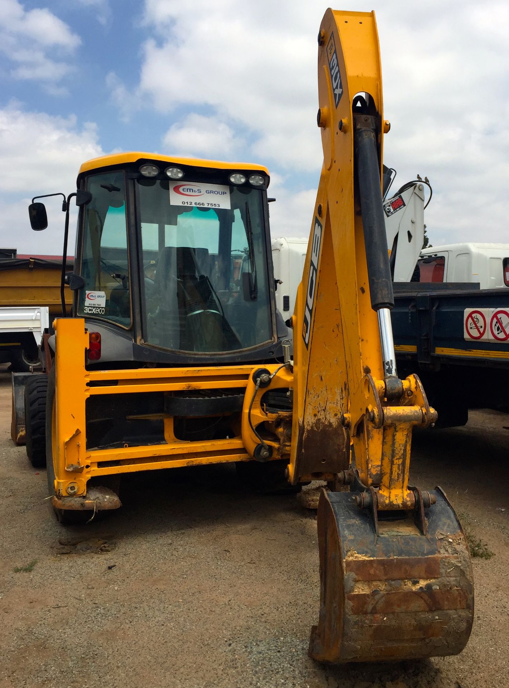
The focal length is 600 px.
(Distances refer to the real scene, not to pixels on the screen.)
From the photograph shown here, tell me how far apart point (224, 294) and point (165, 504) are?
163 centimetres

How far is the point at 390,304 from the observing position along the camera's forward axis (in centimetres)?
220

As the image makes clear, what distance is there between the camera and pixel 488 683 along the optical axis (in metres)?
2.34

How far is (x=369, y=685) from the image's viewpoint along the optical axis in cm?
230

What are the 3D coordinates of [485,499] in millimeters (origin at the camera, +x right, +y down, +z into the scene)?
(1811, 1219, 4734)

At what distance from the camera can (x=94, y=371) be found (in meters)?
3.87

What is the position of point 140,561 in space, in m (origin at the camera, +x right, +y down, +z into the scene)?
(-0.67, 1.28, 3.54)

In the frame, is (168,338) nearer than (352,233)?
No

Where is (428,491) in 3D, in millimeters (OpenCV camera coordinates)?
(621, 527, 2150)

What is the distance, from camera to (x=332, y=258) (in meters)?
2.84

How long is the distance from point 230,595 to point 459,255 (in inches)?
298

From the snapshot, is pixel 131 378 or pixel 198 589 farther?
pixel 131 378

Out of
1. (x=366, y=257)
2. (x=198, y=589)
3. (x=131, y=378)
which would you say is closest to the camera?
(x=366, y=257)

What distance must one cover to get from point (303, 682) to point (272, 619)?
51 centimetres

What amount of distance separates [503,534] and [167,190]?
3.27 meters

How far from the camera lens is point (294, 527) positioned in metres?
4.02

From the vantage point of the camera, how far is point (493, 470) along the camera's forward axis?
219 inches

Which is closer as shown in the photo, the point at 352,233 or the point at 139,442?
the point at 352,233

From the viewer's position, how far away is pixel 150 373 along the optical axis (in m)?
3.86

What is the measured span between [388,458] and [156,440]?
2275 millimetres

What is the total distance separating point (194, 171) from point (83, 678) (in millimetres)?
3206

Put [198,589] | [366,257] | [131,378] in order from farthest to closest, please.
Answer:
[131,378], [198,589], [366,257]

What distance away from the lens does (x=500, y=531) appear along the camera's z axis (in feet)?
13.3
